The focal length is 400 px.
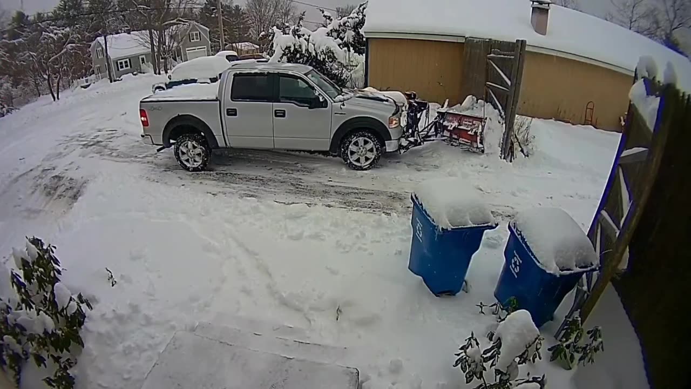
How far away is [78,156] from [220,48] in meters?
5.04

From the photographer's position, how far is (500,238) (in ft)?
10.7

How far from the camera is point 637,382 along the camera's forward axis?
1661 millimetres

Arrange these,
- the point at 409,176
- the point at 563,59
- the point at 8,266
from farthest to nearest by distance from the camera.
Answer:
the point at 409,176, the point at 563,59, the point at 8,266

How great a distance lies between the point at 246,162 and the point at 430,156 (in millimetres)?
2298

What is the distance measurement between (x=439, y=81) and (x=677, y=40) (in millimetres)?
6286

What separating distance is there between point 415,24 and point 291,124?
349 cm

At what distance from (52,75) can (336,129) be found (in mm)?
2987

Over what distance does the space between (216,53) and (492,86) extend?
5.38 meters

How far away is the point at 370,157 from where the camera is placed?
4852mm

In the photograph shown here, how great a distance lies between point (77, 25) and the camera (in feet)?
7.75

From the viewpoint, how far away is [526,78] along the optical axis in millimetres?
4680

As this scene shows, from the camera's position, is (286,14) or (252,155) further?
(286,14)

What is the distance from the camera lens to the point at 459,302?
258 cm

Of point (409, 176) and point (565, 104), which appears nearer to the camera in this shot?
point (565, 104)

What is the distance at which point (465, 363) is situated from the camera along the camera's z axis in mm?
1918

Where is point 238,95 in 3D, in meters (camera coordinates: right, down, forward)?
(-1.27, -1.18, 4.79)

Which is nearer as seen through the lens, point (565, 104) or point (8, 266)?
point (8, 266)

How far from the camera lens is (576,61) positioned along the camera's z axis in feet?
8.39

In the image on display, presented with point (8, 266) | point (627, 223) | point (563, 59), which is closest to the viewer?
point (627, 223)

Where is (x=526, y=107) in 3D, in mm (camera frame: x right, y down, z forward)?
(2079, -995, 4605)

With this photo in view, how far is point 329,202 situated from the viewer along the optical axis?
13.1 ft

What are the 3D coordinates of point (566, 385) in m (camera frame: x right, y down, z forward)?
(1.12, 0.96, 2.03)
